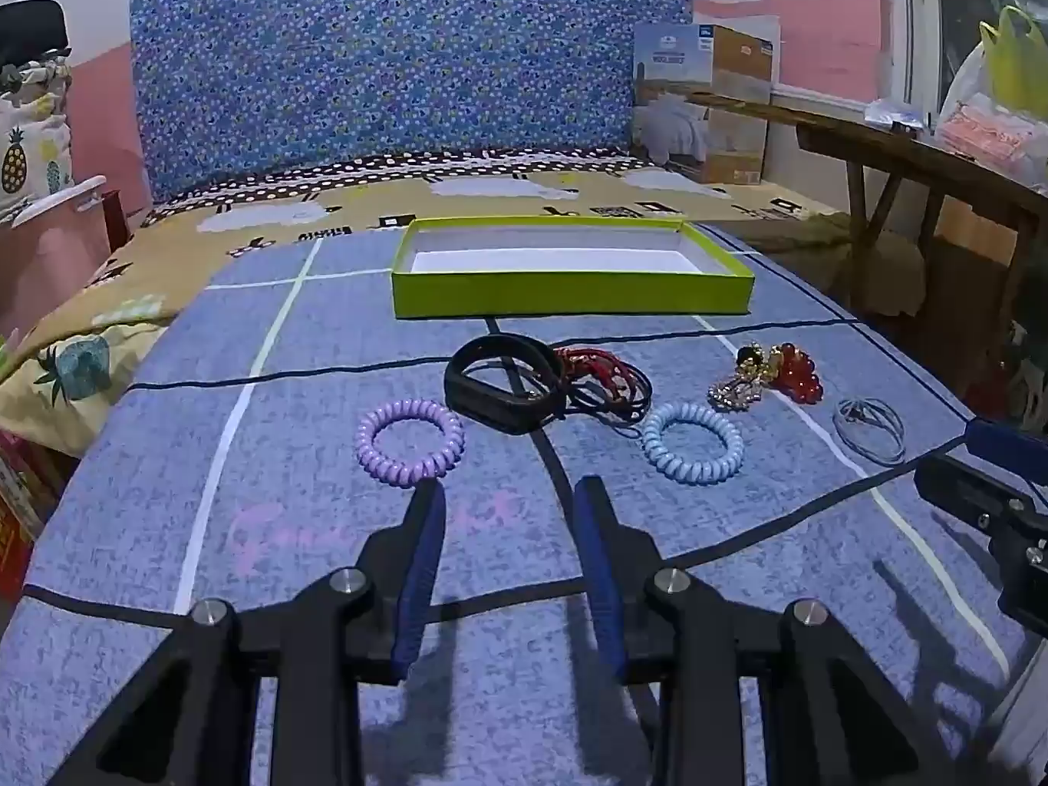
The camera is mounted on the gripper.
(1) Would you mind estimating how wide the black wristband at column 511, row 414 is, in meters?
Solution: roughly 0.059 m
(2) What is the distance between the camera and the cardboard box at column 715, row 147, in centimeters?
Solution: It's roughly 122.8 cm from the lens.
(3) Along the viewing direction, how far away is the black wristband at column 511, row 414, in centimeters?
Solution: 22.4 cm from the camera.
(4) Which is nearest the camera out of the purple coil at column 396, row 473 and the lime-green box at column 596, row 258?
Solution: The purple coil sits closer.
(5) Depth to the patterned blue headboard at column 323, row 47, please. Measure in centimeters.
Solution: 110.4 cm, roughly.
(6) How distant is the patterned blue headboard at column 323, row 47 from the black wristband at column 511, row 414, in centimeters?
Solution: About 143.7 cm apart.
